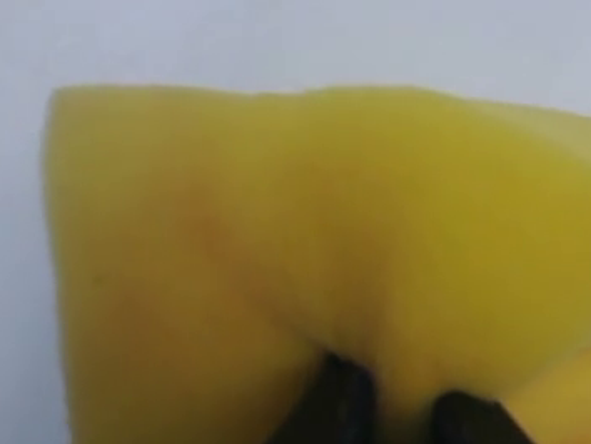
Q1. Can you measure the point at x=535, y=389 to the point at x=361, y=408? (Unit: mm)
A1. 42

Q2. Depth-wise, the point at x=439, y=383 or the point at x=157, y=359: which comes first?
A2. point at x=439, y=383

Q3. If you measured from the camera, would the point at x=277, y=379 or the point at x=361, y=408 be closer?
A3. point at x=361, y=408

